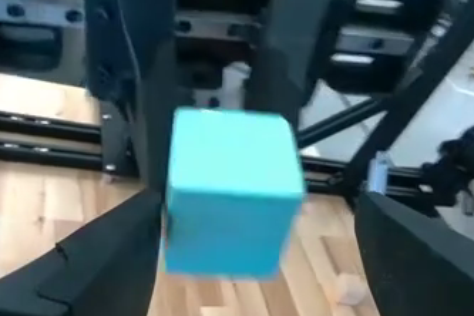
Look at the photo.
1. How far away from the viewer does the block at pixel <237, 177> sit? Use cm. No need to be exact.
About 10 centimeters
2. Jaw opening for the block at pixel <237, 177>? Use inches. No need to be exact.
About 1 inch
